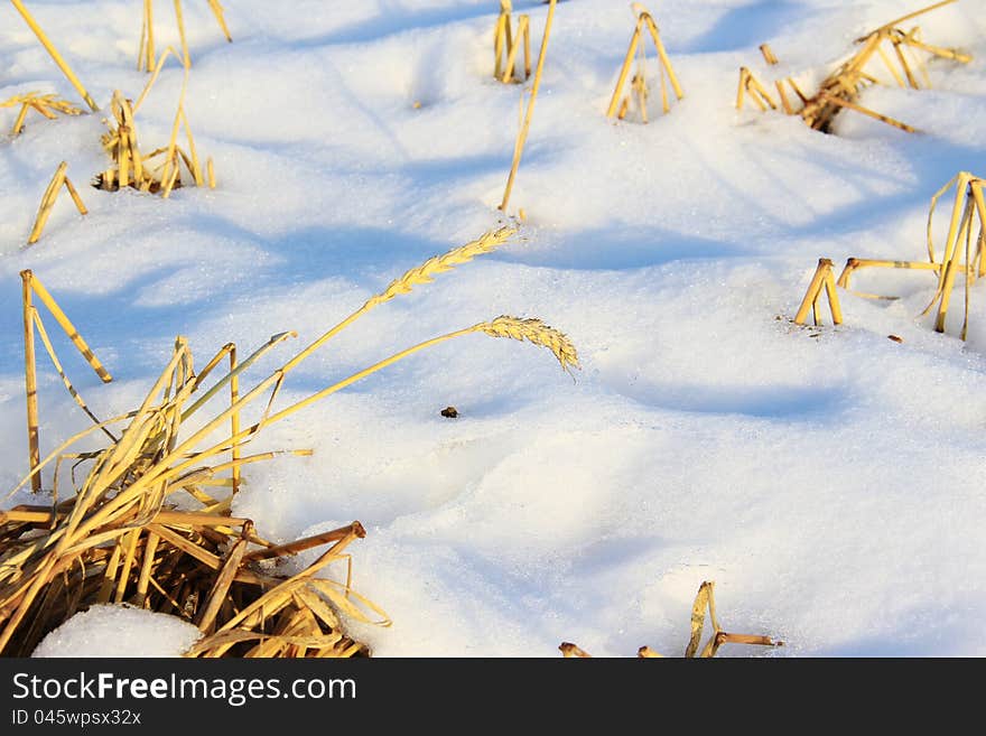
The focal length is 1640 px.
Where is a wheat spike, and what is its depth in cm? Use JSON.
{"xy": [414, 280], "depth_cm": 88.4}
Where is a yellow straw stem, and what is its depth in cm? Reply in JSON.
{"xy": [31, 382], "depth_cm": 99.2}
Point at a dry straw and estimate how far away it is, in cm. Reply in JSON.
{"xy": [31, 366], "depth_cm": 98.7}
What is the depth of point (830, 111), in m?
1.47
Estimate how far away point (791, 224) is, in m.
1.31
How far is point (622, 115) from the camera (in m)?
1.46
